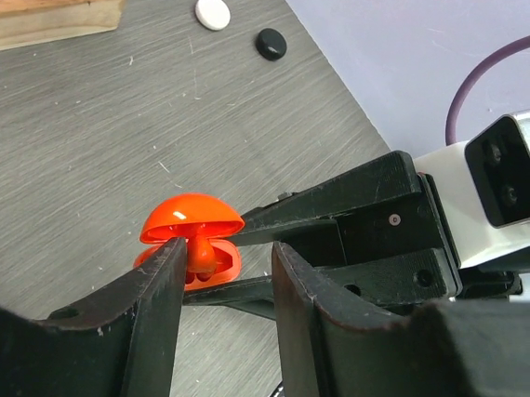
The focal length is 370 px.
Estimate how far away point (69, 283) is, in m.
0.33
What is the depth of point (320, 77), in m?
0.59
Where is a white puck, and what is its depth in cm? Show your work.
Location: (212, 12)
Opposite edges: (195, 13), (230, 13)
Apparent size = 230 - 195 = 35 px
Real size ≈ 5.0 cm
Depth = focal length * real size / apparent size = 370 * 5.0 / 35 = 52.9 cm
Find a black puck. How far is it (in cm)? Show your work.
Location: (271, 43)
Opposite edges: (259, 33), (282, 56)
Apparent size = sqrt((282 - 259)^2 + (56 - 33)^2) = 33 px
Real size ≈ 4.7 cm
Depth = focal length * real size / apparent size = 370 * 4.7 / 33 = 52.7 cm
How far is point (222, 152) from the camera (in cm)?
45.1
